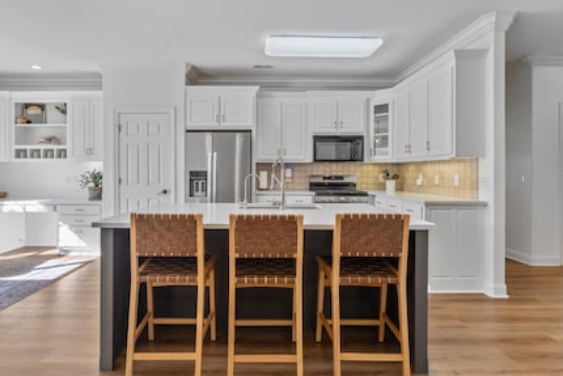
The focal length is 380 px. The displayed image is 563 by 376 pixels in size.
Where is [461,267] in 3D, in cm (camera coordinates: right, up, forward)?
(173, -77, 390)

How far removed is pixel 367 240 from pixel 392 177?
383cm

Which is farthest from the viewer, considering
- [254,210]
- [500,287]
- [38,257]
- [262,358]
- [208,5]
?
[38,257]

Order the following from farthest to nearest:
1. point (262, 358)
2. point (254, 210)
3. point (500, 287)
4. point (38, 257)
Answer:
point (38, 257), point (500, 287), point (254, 210), point (262, 358)

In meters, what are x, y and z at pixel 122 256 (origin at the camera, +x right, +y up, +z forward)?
(-1.03, -0.43, 2.40)

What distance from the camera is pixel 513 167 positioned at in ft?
17.6

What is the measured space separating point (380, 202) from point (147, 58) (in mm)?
3521

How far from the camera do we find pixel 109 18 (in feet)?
11.2

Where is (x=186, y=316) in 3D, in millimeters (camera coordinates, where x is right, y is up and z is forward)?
(-698, -925, 2770)

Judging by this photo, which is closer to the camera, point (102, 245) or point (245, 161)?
point (102, 245)

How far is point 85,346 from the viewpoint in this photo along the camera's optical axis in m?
2.55

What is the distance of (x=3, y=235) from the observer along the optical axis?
17.2ft

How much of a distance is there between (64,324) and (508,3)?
4.50 metres

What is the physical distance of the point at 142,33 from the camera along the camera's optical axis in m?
3.81

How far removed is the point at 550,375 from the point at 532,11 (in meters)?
2.99

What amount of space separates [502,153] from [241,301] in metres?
2.77

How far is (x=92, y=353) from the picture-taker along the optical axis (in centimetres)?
246

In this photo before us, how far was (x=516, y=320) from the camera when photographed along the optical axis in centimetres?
325

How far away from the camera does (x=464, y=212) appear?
3.85 metres

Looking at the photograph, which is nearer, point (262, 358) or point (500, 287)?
point (262, 358)

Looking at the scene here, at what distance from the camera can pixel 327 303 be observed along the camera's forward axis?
2.79m

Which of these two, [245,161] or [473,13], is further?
[245,161]

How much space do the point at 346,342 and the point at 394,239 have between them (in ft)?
3.04
